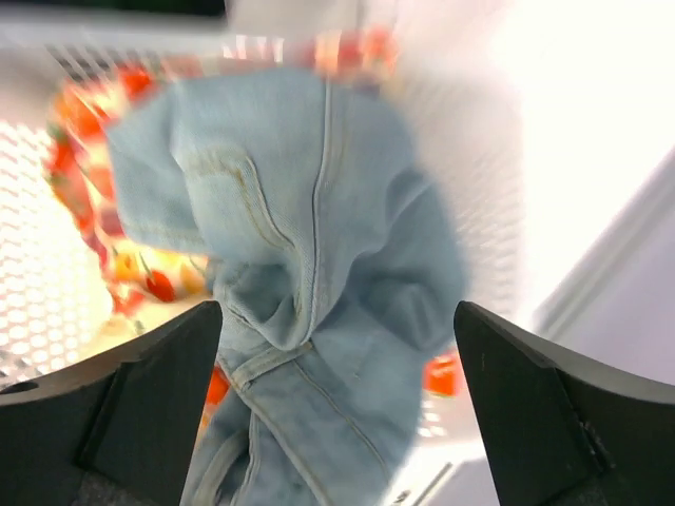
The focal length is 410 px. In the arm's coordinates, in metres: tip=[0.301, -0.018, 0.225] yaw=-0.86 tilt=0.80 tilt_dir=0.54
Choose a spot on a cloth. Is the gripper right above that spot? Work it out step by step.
Cloth: pixel (277, 174)
Going straight down, the gripper lands at: (317, 285)
Gap right in the picture ≈ -0.019 m
Gap up in the picture ≈ 0.056 m
Picture right, in the arm's axes = (cos(yaw), sin(yaw)) = (cos(-0.86), sin(-0.86)) = (0.652, -0.758)
Picture up, in the arm's axes = (-sin(yaw), cos(yaw)) = (0.758, 0.652)
Move = gap right × picture right + gap up × picture up = -0.019 × (0.652, -0.758) + 0.056 × (0.758, 0.652) = (0.030, 0.051) m
New position = tip + move = (0.301, -0.018) + (0.030, 0.051) = (0.331, 0.033) m
Length of the move = √(0.030² + 0.051²) = 0.059 m
Lined up (within 0.02 m)? 0.059 ≥ 0.02, so no
